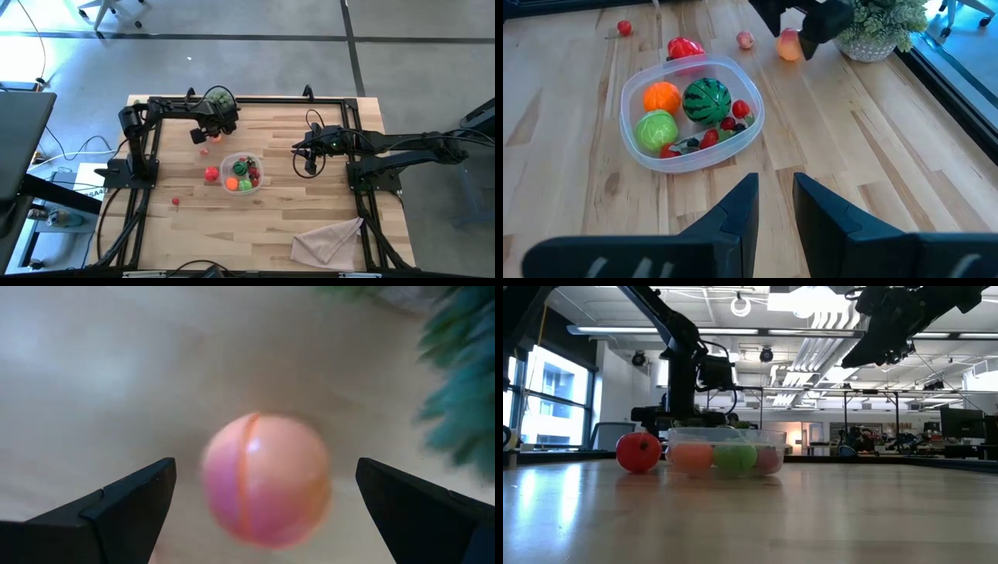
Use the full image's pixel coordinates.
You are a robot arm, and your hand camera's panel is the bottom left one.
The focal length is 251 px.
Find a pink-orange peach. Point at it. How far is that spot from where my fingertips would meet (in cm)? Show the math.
Where the fingertips would meet: at (272, 471), depth ≈ 11.0 cm
Pink-orange peach: at (266, 488), depth ≈ 8.6 cm
Ahead = object depth − fingertip depth = 8.6 − 11.0 = -2.4 cm
Right of the fingertips ≈ -0.4 cm
Down from the fingertips ≈ 0.2 cm
Total distance = √(ahead² + right² + down²) = √((-2.4)² + (-0.4)² + 0.2²) = 2.4 cm
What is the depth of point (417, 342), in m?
0.117
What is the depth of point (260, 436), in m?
0.093
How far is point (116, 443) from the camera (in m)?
0.123
